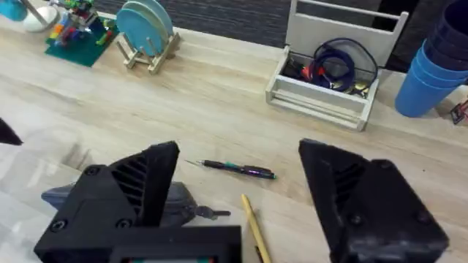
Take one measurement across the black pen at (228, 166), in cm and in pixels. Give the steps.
Physical size ≈ 14.5 cm
Edge pixels: (197, 161), (275, 175)
Size in the image = √((275 − 197)² + (175 − 161)²) = 79 px
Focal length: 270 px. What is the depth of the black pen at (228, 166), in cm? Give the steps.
Distance = focal length × physical size ÷ size in the image = 270 × 14.5 ÷ 79 = 49.6 cm
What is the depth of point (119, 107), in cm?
58.4
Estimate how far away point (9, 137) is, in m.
0.36
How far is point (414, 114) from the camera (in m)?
0.47
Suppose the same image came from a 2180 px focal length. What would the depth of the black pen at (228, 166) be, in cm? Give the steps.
Distance = focal length × physical size ÷ size in the image = 2180 × 14.5 ÷ 79 = 400.1 cm
